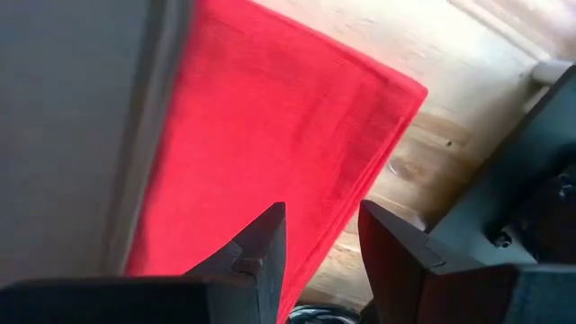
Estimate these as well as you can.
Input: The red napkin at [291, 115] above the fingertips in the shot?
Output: yes
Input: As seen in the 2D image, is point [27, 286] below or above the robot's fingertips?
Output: below
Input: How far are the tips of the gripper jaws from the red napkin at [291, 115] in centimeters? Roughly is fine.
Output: 6
